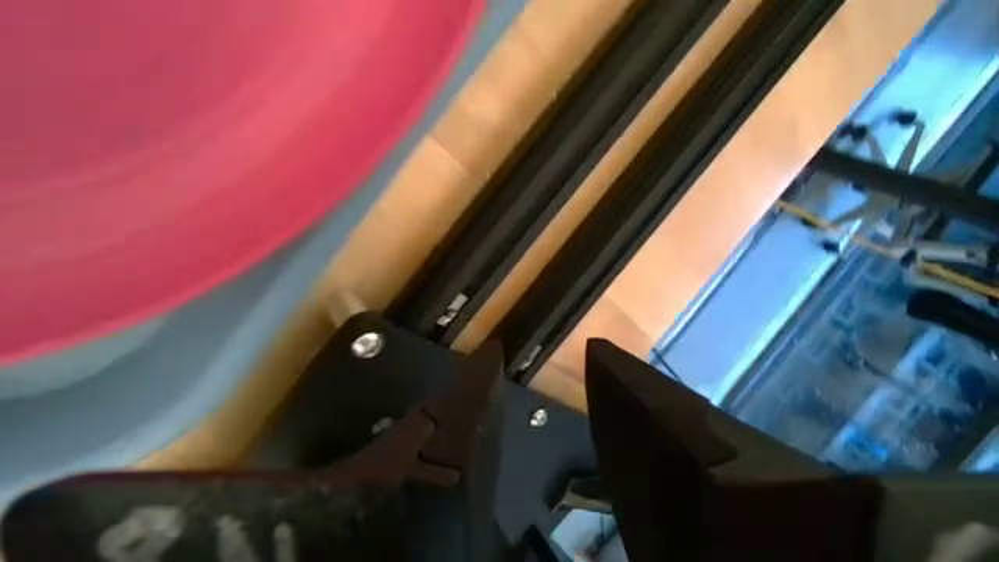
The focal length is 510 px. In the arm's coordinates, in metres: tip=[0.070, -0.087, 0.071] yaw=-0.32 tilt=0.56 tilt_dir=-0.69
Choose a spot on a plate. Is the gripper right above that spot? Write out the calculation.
Plate: at (188, 141)
Going straight down, the gripper lands at: (397, 212)
Error right in the image ≈ -0.055 m
Error up in the image ≈ 0.035 m
Image right, in the arm's axes = (cos(yaw), sin(yaw)) = (cos(-0.32), sin(-0.32)) = (0.949, -0.315)
Image up, in the arm's axes = (-sin(yaw), cos(yaw)) = (0.315, 0.949)
Move = error right × image right + error up × image up = -0.055 × (0.949, -0.315) + 0.035 × (0.315, 0.949) = (-0.041, 0.051) m
Goal = tip + move = (0.070, -0.087) + (-0.041, 0.051) = (0.029, -0.036) m
Length of the move = √((-0.041)² + 0.051²) = 0.065 m
Lined up (within 0.02 m)? 0.065 ≥ 0.02, so no
